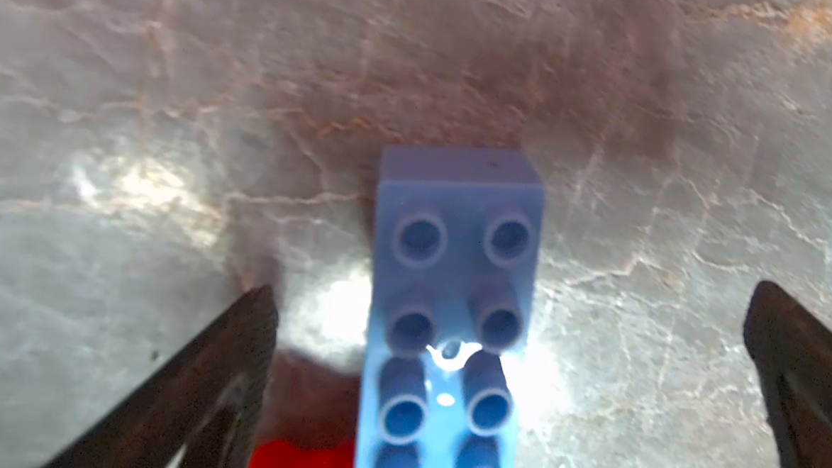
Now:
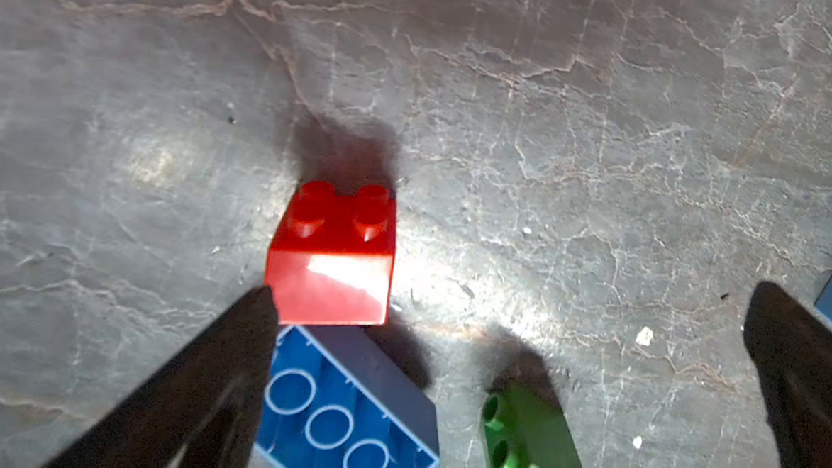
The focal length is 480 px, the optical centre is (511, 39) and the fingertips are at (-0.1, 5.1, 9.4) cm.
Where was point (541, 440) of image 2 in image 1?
out of view
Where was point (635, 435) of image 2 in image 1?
out of view
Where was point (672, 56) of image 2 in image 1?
[762, 251]
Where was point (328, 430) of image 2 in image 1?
out of view
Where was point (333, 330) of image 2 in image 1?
out of view
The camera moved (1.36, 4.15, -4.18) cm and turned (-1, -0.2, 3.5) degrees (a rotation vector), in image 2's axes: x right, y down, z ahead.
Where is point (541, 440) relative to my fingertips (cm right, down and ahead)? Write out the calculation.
In image 1: out of view, so can't triangulate
Depth ~ 15.8 cm
Right of the camera ~ 1.0 cm
Down from the camera ~ 12.4 cm
Offset = (right, down, depth) - fingertips = (1.0, 12.4, 15.8) - (-0.1, 5.1, 9.4) = (1.1, 7.3, 6.4) cm
Between the fingers? no
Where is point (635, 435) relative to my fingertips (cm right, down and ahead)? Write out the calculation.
In image 1: out of view, so can't triangulate
Depth ~ 19.1 cm
Right of the camera ~ 5.0 cm
Down from the camera ~ 14.8 cm
Offset = (right, down, depth) - fingertips = (5.0, 14.8, 19.1) - (-0.1, 5.1, 9.4) = (5.1, 9.7, 9.7) cm
Between the fingers? no
